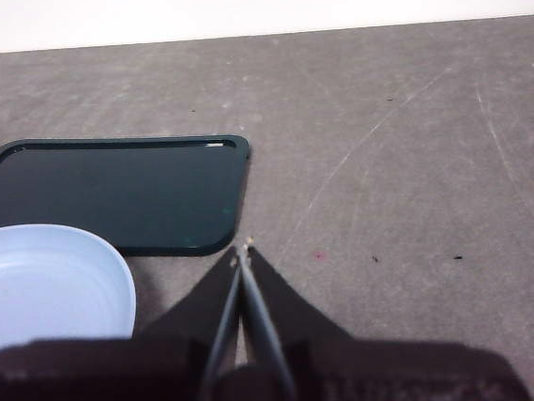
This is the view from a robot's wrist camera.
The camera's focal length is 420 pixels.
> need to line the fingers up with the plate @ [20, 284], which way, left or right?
Left
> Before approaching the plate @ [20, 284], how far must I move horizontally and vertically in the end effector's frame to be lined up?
Left: 15.7 cm, then down: 10.9 cm
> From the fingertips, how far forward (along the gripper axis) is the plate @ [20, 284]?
Approximately 14.9 cm
